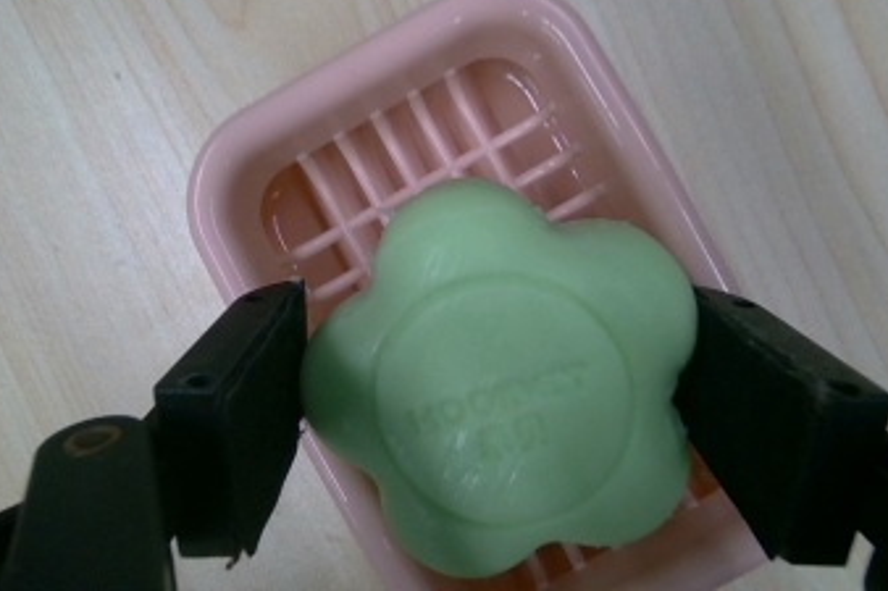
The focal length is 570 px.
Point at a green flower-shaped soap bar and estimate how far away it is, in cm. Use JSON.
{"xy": [503, 400], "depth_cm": 8.3}
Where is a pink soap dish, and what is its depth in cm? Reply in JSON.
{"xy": [258, 158], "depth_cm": 10.7}
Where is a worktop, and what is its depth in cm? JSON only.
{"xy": [35, 130], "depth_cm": 14.0}
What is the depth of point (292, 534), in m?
0.139
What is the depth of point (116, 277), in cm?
14.0
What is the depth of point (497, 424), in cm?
8.4
